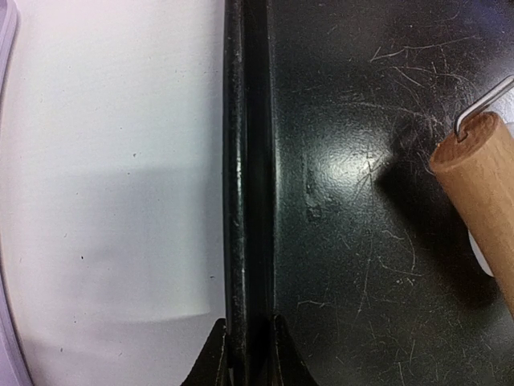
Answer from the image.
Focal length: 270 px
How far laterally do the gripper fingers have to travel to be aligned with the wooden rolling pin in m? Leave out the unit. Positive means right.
0.064
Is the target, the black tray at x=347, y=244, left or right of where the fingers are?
right
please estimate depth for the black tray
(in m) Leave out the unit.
0.095
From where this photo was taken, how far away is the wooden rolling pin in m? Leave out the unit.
0.059
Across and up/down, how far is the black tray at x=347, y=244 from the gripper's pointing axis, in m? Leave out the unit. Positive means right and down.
0.036, -0.028
